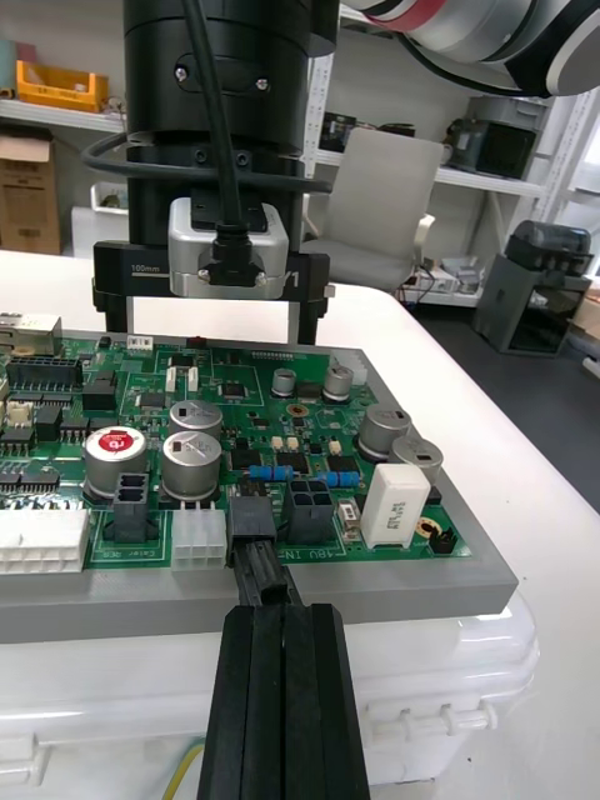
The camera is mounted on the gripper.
The distance separating the black socket seen at (248,511) and the white connector seen at (199,540) is roughly 1.5 centimetres.
The width across the white connector works out to 1.4 centimetres.
